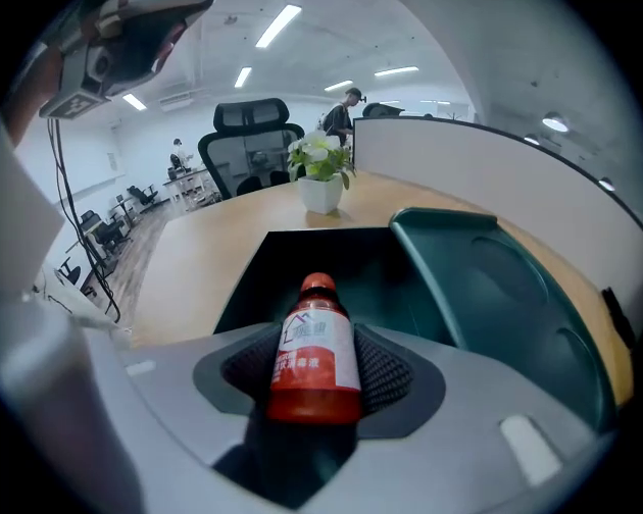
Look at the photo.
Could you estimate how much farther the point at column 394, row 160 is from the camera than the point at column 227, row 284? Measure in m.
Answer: 0.306 metres
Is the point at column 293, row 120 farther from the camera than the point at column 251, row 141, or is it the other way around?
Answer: the point at column 293, row 120
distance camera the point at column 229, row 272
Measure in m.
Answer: 0.232 metres
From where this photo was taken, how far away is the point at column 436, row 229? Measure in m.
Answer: 0.126 metres
